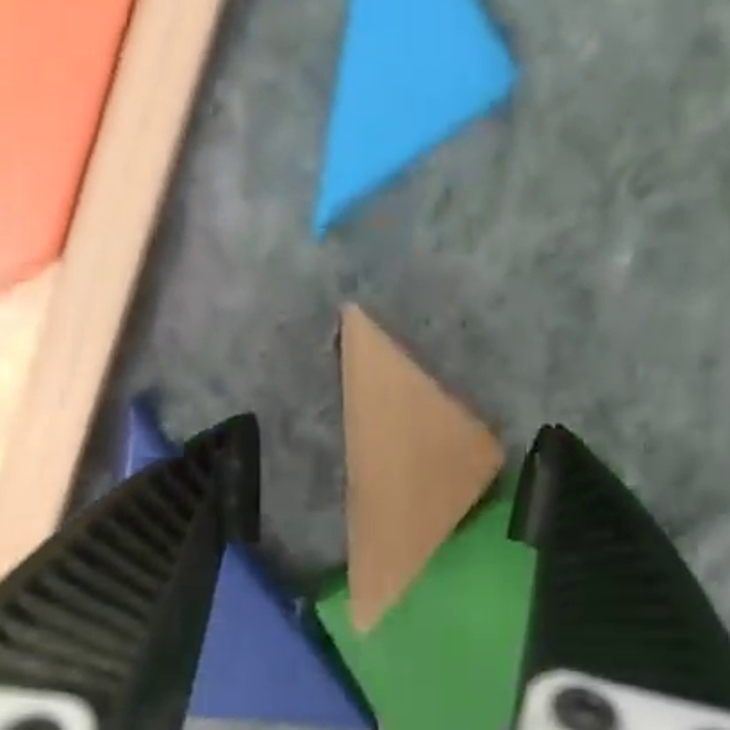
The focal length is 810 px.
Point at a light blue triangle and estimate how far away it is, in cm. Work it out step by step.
Pixel: (411, 54)
Endpoints: (339, 56), (511, 85)
Apparent size = √((511 − 339)² + (85 − 56)²) = 174 px
True size ≈ 2.4 cm
Distance = focal length × true size / apparent size = 810 × 2.4 / 174 = 11.2 cm
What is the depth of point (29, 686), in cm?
7.7
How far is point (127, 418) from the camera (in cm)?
12.7
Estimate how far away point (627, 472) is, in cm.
13.1
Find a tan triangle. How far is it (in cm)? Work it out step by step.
Pixel: (407, 456)
Endpoints: (345, 467), (502, 462)
Apparent size = √((502 − 345)² + (467 − 462)²) = 157 px
True size ≈ 2.4 cm
Distance = focal length × true size / apparent size = 810 × 2.4 / 157 = 12.4 cm
